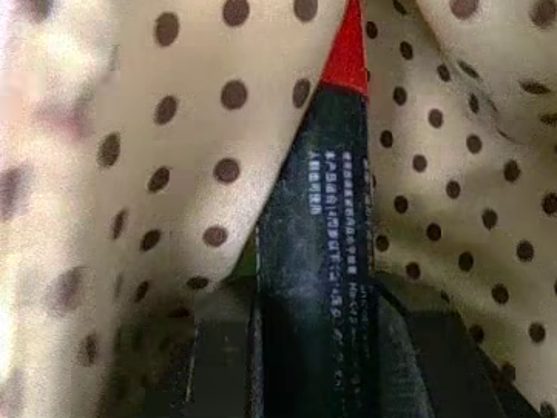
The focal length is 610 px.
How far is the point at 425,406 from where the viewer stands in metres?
0.066

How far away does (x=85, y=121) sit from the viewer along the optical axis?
0.208ft

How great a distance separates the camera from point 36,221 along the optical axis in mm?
62

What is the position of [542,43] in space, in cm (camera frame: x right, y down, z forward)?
(3.3, -2.1, 7.8)

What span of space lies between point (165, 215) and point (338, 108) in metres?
0.029

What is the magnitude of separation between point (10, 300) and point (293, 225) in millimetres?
40

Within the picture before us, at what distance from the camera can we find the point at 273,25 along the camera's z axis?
0.083m

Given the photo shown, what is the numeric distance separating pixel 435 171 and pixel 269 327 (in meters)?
0.047

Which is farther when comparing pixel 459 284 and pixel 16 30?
pixel 459 284

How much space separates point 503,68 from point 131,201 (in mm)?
53

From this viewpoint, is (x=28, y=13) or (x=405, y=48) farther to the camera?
(x=405, y=48)

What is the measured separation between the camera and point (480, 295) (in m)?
0.113

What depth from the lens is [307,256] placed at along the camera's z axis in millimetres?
87

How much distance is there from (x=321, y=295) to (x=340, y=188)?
0.61 inches

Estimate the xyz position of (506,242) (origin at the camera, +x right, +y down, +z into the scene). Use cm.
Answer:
(4.1, 0.6, 10.8)

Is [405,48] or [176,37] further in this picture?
[405,48]

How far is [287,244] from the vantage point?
0.287 feet

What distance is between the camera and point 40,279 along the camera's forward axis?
0.205 ft

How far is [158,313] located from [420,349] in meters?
0.041

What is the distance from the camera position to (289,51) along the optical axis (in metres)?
0.086

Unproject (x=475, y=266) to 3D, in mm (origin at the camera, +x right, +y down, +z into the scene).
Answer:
(37, 11, 113)
